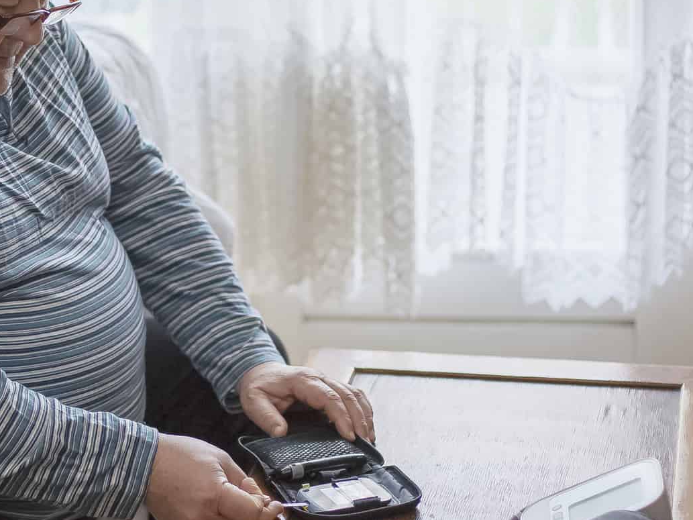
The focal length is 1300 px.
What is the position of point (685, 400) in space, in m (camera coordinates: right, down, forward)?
(0.34, 0.14, 1.33)

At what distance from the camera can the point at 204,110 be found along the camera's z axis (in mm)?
1987

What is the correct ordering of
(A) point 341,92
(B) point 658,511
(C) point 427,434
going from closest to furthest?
1. (B) point 658,511
2. (C) point 427,434
3. (A) point 341,92

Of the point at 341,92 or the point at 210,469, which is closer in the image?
the point at 210,469

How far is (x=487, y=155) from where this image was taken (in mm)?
2022

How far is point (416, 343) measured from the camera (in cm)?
223

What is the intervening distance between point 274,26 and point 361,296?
51 centimetres

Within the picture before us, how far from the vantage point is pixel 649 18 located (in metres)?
1.89

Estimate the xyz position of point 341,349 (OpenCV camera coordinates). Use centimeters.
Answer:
(-1, 10, 148)

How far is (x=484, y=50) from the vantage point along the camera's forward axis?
6.32 feet

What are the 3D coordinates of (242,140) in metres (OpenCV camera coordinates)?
(-0.16, -0.18, 1.99)

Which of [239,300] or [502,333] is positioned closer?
[239,300]

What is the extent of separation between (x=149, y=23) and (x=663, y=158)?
804mm

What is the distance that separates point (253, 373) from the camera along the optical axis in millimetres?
1346

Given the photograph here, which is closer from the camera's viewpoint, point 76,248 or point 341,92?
point 76,248

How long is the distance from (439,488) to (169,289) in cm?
44

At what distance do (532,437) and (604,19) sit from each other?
86 cm

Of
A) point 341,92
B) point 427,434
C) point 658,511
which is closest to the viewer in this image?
point 658,511

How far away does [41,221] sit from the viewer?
1.26 metres

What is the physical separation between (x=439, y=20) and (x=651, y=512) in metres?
1.07

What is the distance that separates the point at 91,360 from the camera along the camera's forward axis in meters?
1.25

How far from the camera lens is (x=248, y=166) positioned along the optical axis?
201 centimetres

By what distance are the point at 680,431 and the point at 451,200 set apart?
0.81m
